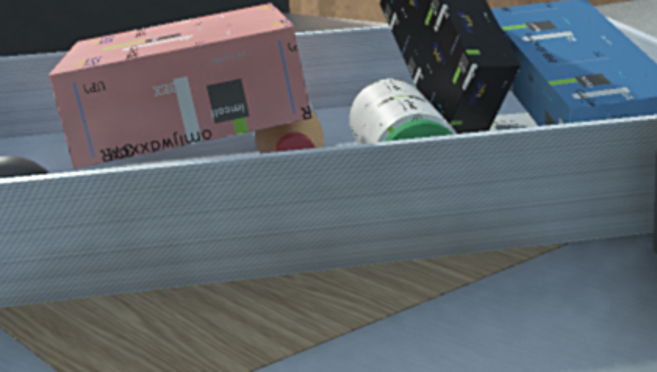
The box at (448, 30) and pixel (272, 139) sit about 153 mm from each other.
Of the box at (448, 30) and pixel (22, 132), the camera is farther from pixel (22, 132).
The camera's distance to pixel (205, 77) comes out to 732 mm.
Seen from the camera, of pixel (531, 17) and pixel (568, 171) the further one is pixel (531, 17).
In camera coordinates, pixel (272, 139) has a depth of 829 mm.
The nearer to the camera, of pixel (236, 268) and pixel (560, 352), is pixel (560, 352).
The distance separating pixel (236, 268) and pixel (568, 171) is roughly 210 mm.
The vector from pixel (531, 17) to pixel (22, 132) has a length of 468 mm.
